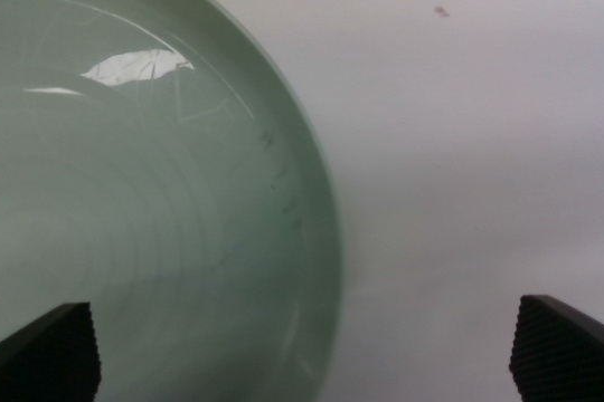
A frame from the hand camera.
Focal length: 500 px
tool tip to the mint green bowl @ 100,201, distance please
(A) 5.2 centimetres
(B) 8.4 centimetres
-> B
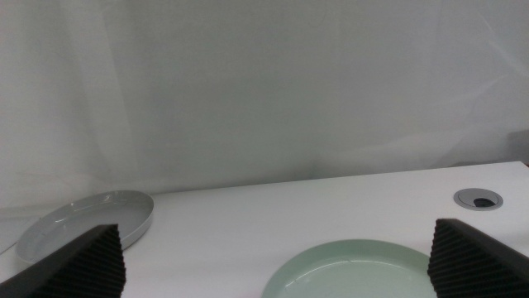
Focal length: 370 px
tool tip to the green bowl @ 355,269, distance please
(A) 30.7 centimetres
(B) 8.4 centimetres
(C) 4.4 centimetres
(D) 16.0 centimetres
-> A
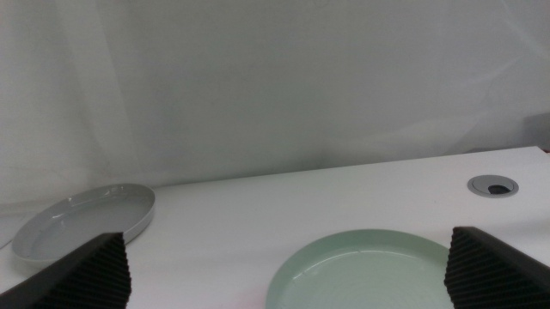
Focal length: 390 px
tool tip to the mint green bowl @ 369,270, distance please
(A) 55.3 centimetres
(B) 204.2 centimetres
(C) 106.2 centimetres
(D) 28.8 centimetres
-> D
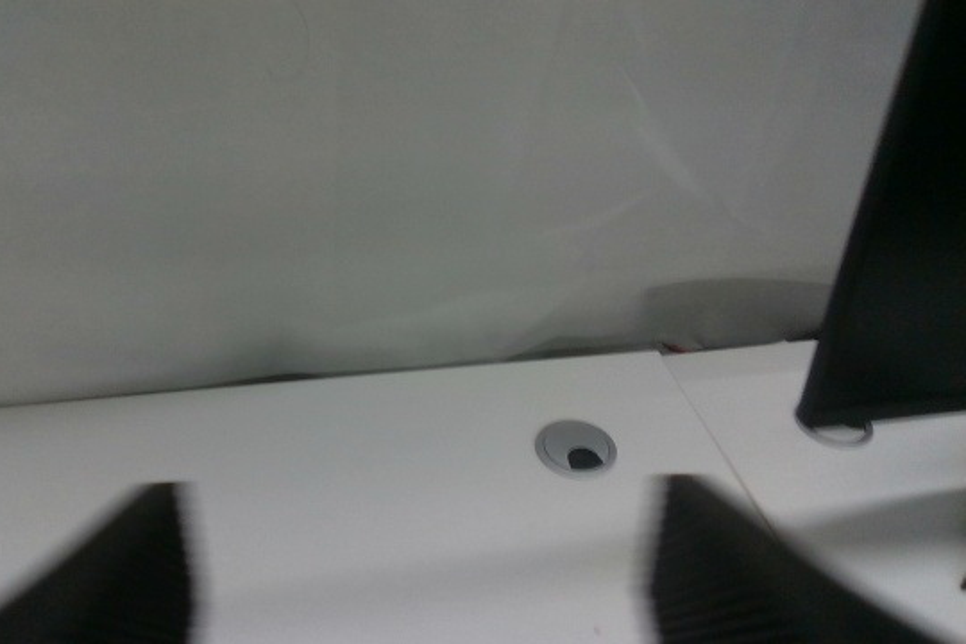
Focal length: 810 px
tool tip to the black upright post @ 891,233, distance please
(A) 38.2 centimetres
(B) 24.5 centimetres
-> A
